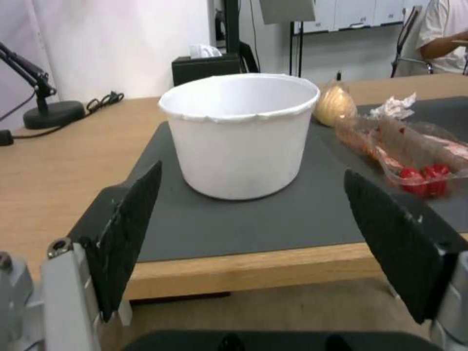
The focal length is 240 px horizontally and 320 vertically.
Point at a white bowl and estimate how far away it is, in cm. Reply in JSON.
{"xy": [239, 134], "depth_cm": 27.2}
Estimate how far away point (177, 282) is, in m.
0.239
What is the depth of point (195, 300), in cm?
116.2
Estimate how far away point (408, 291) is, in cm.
8.2
